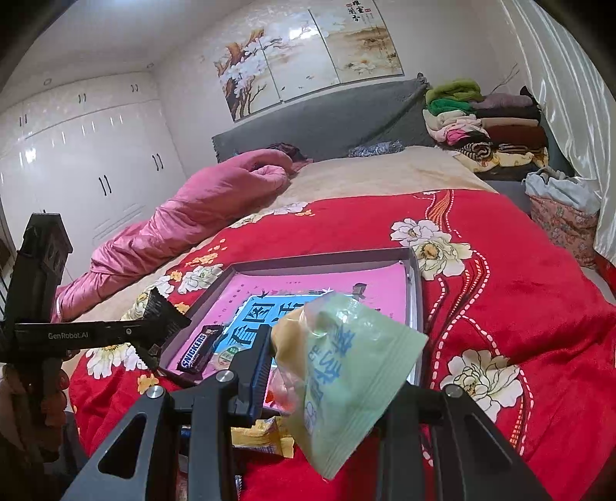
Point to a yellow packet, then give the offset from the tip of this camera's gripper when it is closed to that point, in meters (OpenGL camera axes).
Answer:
(265, 436), offset (-0.031, -0.088, -0.014)

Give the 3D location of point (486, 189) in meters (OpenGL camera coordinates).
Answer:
(0.504, 0.225, -0.488)

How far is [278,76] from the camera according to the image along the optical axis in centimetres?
176.5

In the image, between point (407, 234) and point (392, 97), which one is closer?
point (407, 234)

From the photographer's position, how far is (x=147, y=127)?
204.0 centimetres

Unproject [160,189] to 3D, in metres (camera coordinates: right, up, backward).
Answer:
(-1.716, 0.949, -2.311)

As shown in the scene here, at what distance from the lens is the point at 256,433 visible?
14.4cm

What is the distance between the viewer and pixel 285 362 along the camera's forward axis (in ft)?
0.327

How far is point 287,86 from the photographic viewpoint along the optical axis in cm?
181.0

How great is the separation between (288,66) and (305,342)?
258.8cm

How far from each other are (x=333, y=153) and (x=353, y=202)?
4.913ft

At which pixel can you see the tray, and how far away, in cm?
[319,258], 34.8 cm

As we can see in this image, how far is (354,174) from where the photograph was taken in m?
1.008

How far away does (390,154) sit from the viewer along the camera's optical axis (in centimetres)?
136.9

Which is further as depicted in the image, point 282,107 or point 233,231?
point 282,107

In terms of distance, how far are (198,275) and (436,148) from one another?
1582mm

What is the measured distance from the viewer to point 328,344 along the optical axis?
0.282ft

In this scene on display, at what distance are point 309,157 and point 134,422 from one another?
215.0 centimetres

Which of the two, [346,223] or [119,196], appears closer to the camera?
[346,223]

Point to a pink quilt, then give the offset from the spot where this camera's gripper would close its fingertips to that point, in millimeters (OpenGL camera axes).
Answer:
[193,208], offset (-402, 256, -627)
